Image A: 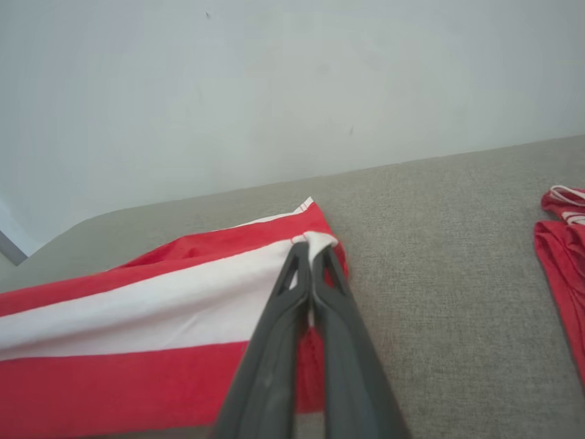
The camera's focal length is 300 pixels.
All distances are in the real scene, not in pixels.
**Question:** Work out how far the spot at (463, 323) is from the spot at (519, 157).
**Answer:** Around 207 mm.

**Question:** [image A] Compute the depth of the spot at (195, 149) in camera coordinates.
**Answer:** Around 622 mm.

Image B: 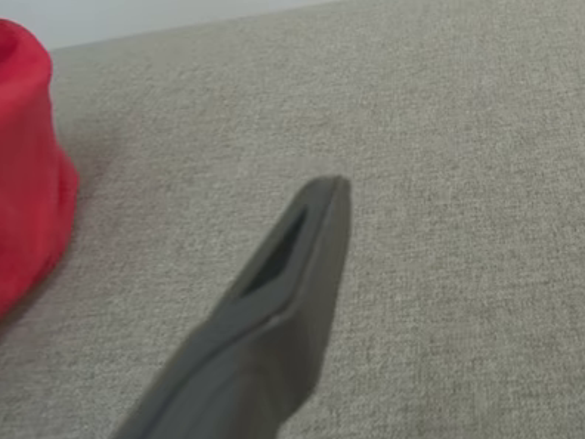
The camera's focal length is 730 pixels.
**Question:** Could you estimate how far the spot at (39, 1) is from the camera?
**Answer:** Around 600 mm.

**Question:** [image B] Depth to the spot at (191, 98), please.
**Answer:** Around 327 mm.

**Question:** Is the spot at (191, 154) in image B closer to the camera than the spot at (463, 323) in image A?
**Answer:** No.

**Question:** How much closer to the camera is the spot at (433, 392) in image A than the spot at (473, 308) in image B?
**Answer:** 45 mm.

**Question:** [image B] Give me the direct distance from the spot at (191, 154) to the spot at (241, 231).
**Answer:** Around 56 mm.

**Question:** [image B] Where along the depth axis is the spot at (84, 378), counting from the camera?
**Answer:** Around 222 mm.

